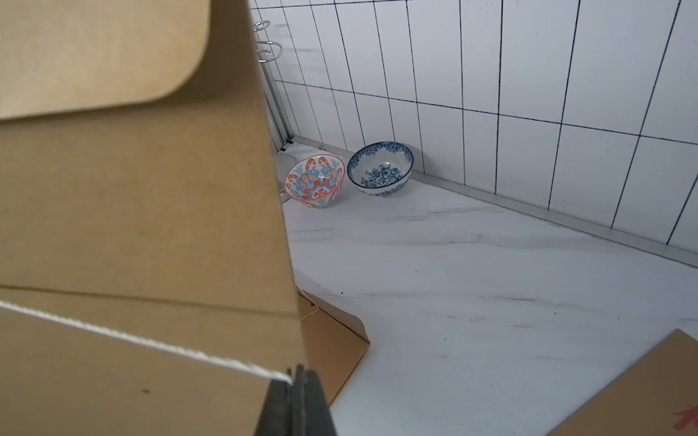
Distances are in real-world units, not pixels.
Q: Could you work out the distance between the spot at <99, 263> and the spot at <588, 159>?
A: 56.6 centimetres
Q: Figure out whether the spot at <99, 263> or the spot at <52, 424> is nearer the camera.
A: the spot at <99, 263>
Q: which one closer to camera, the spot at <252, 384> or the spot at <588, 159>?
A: the spot at <252, 384>
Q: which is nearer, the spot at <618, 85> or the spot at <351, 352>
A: the spot at <618, 85>
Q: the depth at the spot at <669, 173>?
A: 47.4 centimetres
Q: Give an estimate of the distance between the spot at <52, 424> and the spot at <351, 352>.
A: 38.6 centimetres
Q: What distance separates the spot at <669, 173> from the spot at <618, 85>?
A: 11.7 centimetres
